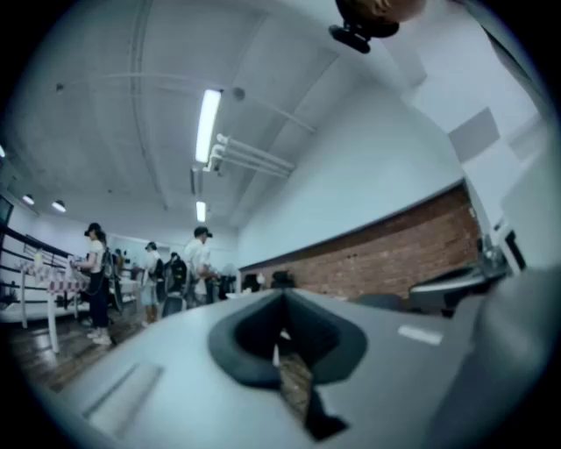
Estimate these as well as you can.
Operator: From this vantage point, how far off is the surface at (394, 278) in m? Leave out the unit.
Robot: 0.81
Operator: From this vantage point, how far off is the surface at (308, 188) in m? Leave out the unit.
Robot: 1.73
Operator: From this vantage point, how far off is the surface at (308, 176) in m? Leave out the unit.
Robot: 1.76
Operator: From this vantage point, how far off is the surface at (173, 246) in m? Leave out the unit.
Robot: 3.37
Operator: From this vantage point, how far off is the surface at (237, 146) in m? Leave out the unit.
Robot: 1.63
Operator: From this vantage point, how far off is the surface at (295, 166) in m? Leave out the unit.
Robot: 2.09
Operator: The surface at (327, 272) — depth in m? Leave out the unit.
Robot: 1.41
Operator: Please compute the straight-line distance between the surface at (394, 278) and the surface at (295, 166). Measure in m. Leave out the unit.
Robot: 2.00
